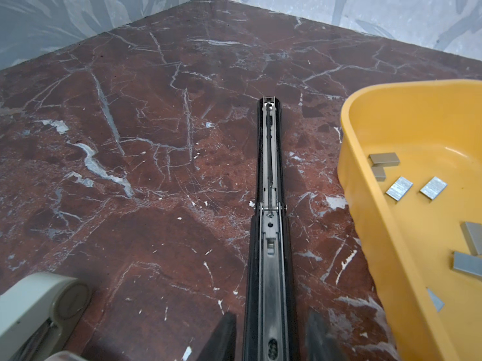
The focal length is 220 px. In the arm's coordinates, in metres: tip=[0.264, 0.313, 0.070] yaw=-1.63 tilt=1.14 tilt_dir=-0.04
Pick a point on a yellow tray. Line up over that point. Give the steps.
Yellow tray: at (472, 110)
Spot straight below the gripper: (269, 333)
Error right in the image ~ 0.189 m
Error up in the image ~ 0.161 m
Image right, in the arm's axes = (cos(yaw), sin(yaw)) = (cos(-1.63), sin(-1.63)) = (-0.059, -0.998)
Image up, in the arm's axes = (-sin(yaw), cos(yaw)) = (0.998, -0.059)
Move = error right * image right + error up * image up = 0.189 * (-0.059, -0.998) + 0.161 * (0.998, -0.059) = (0.150, -0.198) m
New position = tip + move = (0.264, 0.313) + (0.150, -0.198) = (0.414, 0.115) m
Length of the move = sqrt(0.150**2 + (-0.198)**2) = 0.248 m
Lined up before moving (within 0.02 m)? 0.248 >= 0.02, so no
